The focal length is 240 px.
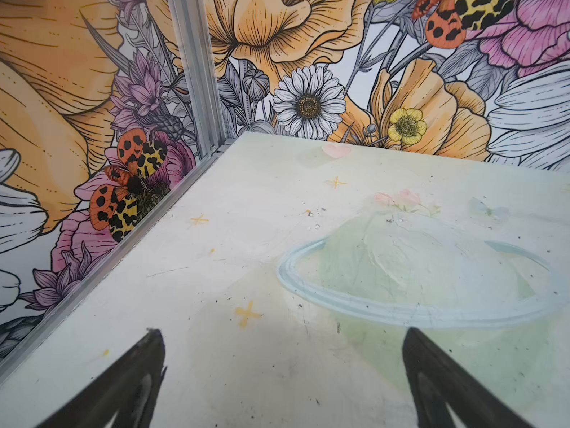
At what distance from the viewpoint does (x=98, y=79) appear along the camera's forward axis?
0.888 ft

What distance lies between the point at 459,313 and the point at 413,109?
295 millimetres

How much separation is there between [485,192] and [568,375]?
0.724ft

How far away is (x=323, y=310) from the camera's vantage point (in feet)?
0.714

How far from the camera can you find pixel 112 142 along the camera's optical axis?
30.1 cm

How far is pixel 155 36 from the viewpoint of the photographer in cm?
33.5

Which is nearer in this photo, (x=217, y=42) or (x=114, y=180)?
(x=114, y=180)

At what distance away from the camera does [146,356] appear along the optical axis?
81 mm

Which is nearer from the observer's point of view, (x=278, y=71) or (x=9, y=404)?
(x=9, y=404)

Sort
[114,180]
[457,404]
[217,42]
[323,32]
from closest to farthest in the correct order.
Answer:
[457,404]
[114,180]
[323,32]
[217,42]

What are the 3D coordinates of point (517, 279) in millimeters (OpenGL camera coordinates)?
(225, -59, -238)

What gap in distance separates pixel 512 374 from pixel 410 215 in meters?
0.165

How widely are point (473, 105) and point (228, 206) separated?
385 mm

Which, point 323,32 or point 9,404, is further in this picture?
point 323,32

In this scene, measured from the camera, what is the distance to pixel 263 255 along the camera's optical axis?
26.3cm

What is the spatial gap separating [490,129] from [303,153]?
0.951 feet

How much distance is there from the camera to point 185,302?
0.225 m

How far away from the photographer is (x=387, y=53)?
0.348 m

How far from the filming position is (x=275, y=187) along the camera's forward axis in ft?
1.150

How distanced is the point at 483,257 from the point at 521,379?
111mm

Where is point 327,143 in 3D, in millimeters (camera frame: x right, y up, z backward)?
(79, 124, -446)

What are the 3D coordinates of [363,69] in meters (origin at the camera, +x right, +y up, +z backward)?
(0.121, 0.209, -0.369)

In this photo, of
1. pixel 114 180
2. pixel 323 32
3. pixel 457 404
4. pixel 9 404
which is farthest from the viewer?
pixel 323 32
